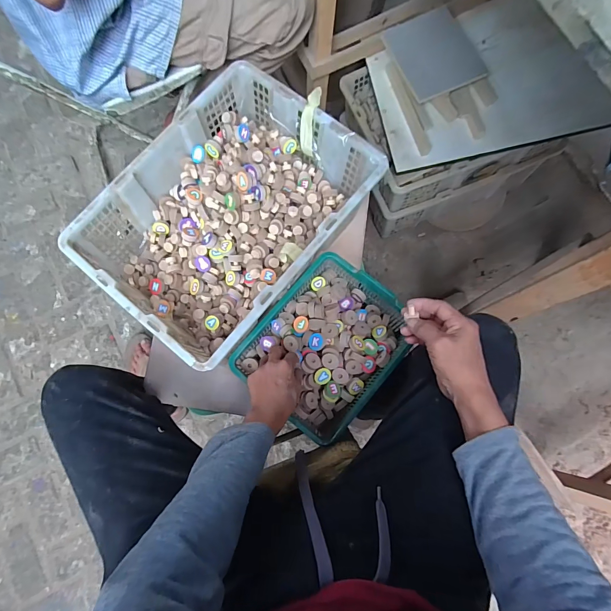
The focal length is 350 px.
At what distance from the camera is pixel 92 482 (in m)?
0.380

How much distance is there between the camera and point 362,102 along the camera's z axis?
90.8 cm

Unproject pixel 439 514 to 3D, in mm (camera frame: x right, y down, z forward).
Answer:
(150, 238, 381)

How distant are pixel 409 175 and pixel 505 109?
228 millimetres

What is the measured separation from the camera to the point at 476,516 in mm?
376

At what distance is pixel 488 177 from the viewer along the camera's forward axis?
3.196 ft

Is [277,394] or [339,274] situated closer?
[277,394]

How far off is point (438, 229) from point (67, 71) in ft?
3.213

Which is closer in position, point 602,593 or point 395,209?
point 602,593

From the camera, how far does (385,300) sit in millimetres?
660

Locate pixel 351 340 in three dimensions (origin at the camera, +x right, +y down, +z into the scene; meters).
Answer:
(0.081, 0.068, 0.635)

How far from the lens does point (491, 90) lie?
863 millimetres

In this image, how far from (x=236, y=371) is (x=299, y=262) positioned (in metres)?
0.218

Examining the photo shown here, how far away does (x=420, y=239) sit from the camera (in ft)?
3.649

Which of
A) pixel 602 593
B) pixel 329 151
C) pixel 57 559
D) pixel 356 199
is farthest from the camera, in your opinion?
pixel 57 559

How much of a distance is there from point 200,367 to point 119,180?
1.159 ft

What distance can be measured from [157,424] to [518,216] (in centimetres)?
115.6

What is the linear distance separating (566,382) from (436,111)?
31.03 inches

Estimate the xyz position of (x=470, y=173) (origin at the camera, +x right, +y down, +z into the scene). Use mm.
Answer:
(383, -302, 895)

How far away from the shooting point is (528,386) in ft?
3.342

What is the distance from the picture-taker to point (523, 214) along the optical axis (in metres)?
1.133

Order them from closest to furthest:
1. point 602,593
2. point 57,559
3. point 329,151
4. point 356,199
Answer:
point 602,593 < point 356,199 < point 329,151 < point 57,559
